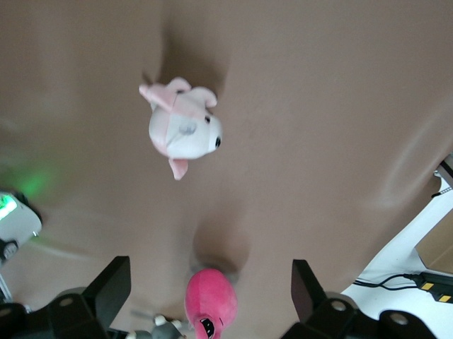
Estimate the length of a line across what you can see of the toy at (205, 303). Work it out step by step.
Actual size ≈ 13.9 cm
Endpoints: (185, 303), (237, 303)
Size in pixels = 237 - 185 = 52 px
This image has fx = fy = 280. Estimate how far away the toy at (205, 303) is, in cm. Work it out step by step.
Distance = focal length · actual size / size in pixels = 280 · 13.9 / 52 = 74.8 cm
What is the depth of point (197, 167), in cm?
62.8
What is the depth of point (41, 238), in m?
0.84
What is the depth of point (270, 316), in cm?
96.8
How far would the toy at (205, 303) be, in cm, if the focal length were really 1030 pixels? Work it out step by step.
Distance = focal length · actual size / size in pixels = 1030 · 13.9 / 52 = 275.3 cm
